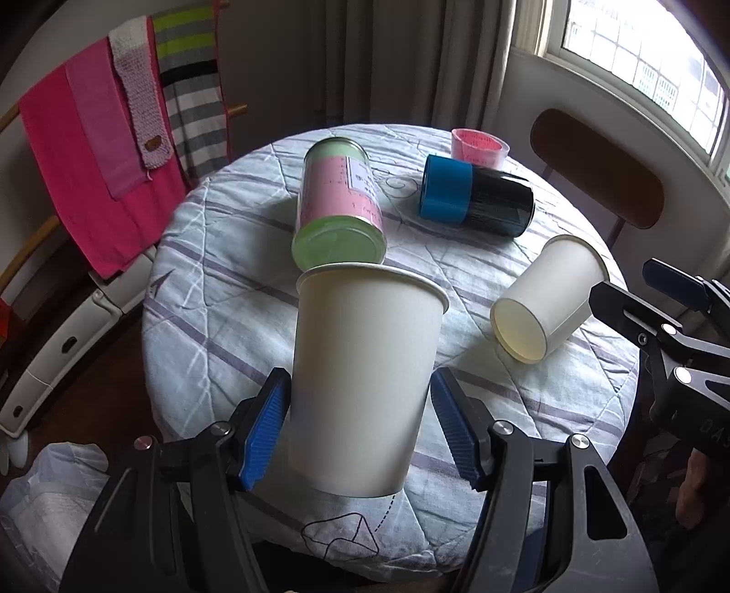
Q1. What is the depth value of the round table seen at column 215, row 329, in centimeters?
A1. Approx. 18.5 centimeters

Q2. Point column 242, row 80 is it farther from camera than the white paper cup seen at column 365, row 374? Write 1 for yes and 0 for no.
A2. 1

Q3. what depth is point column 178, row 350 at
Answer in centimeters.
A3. Approx. 17.4 centimeters

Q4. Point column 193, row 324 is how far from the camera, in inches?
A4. Approx. 7.4 inches

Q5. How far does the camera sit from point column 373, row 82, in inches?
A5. Approx. 32.1 inches

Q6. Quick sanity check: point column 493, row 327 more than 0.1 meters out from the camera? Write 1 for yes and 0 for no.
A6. 1

